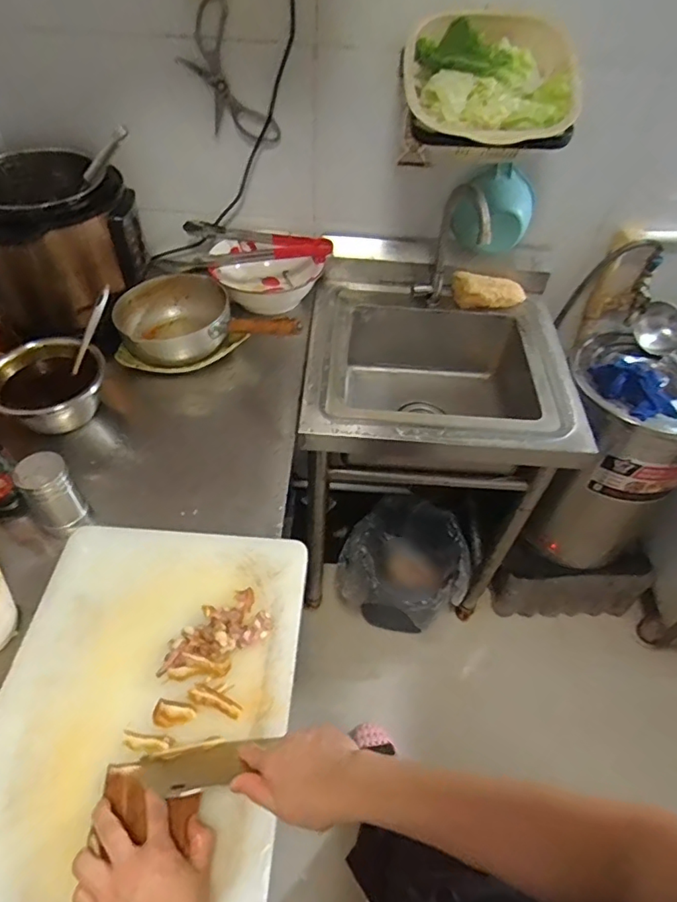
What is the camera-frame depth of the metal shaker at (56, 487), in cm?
71.6
